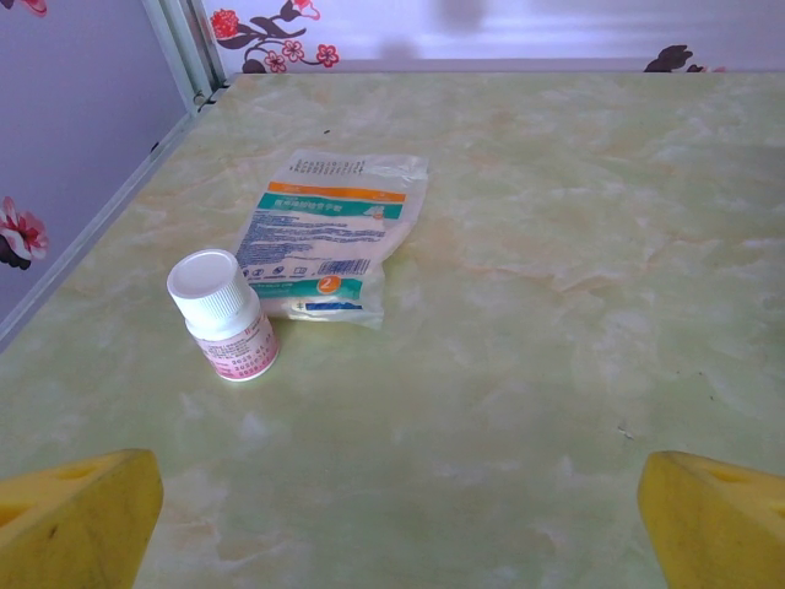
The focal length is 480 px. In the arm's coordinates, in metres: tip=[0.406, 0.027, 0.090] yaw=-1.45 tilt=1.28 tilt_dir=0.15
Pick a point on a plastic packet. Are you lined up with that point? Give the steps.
Plastic packet: at (329, 234)
Going straight down, the gripper lands at: (413, 558)
Offset right in the image ≈ -0.041 m
Offset up in the image ≈ 0.145 m
Image right, in the arm's axes = (cos(yaw), sin(yaw)) = (cos(-1.45), sin(-1.45)) = (0.121, -0.993)
Image up, in the arm's axes = (-sin(yaw), cos(yaw)) = (0.993, 0.121)
Move = offset right · image right + offset up · image up = -0.041 · (0.121, -0.993) + 0.145 · (0.993, 0.121) = (0.139, 0.058) m
Target = tip + move = (0.406, 0.027) + (0.139, 0.058) = (0.545, 0.085) m
Distance to move = √(0.139² + 0.058²) = 0.151 m
Lined up (within 0.02 m)? 0.151 ≥ 0.02, so no
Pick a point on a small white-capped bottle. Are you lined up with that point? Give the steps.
Small white-capped bottle: at (223, 314)
Going straight down, the gripper lands at: (413, 558)
Offset right in the image ≈ -0.065 m
Offset up in the image ≈ 0.067 m
Image right, in the arm's axes = (cos(yaw), sin(yaw)) = (cos(-1.45), sin(-1.45)) = (0.121, -0.993)
Image up, in the arm's axes = (-sin(yaw), cos(yaw)) = (0.993, 0.121)
Move = offset right · image right + offset up · image up = -0.065 · (0.121, -0.993) + 0.067 · (0.993, 0.121) = (0.059, 0.073) m
Target = tip + move = (0.406, 0.027) + (0.059, 0.073) = (0.465, 0.100) m
Distance to move = √(0.059² + 0.073²) = 0.094 m
Lined up (within 0.02 m)? 0.094 ≥ 0.02, so no
